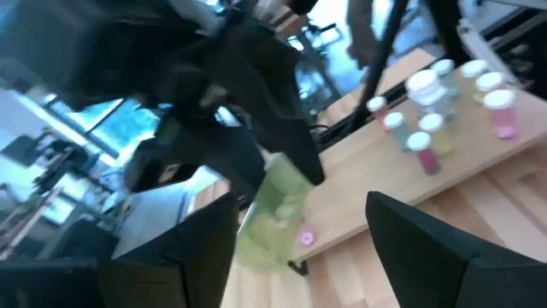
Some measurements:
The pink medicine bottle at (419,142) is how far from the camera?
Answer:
Somewhere near 0.347 metres.
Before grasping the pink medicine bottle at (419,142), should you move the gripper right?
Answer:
yes
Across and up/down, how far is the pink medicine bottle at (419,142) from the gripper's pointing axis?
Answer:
Go 0.169 metres to the right and 0.046 metres down.
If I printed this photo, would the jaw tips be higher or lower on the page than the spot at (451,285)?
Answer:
In the photo, the jaw tips appear higher than the spot at (451,285).
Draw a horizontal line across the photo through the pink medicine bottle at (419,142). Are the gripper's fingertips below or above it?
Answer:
In the photo, the gripper's fingertips are below the pink medicine bottle at (419,142).
